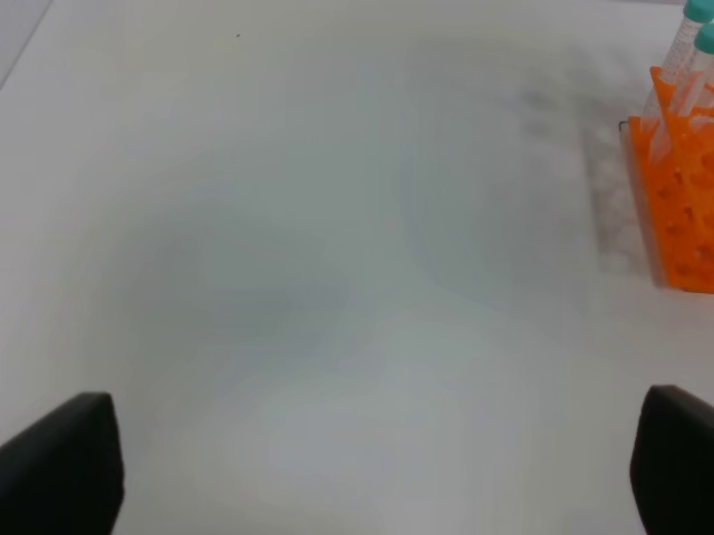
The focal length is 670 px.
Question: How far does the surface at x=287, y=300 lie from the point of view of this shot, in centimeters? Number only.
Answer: 42.8

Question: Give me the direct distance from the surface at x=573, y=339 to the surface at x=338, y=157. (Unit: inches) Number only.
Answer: 8.7

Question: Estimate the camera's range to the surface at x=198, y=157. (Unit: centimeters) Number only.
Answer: 51.2

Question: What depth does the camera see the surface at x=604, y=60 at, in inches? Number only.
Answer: 24.2

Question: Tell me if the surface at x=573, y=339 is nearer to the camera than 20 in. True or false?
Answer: true

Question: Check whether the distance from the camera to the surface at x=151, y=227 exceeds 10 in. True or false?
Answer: true

